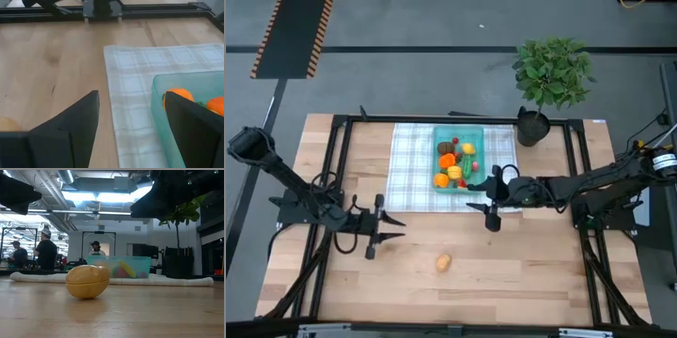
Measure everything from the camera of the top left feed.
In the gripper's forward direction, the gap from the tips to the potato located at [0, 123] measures 10.3 cm.
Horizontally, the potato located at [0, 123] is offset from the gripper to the left.
